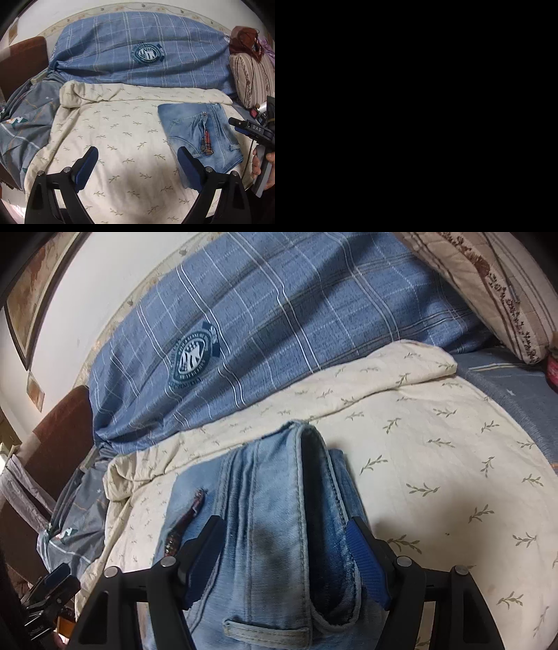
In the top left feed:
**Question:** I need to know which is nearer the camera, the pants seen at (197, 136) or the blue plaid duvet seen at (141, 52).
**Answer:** pants

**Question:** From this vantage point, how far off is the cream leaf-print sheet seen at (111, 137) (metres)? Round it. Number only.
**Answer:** 0.27

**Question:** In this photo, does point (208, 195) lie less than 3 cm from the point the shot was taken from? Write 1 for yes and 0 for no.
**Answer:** 0

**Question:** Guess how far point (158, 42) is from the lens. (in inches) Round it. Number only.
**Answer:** 16

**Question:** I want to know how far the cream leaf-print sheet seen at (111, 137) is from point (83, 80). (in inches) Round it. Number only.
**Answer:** 14

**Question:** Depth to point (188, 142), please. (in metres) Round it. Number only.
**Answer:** 0.19

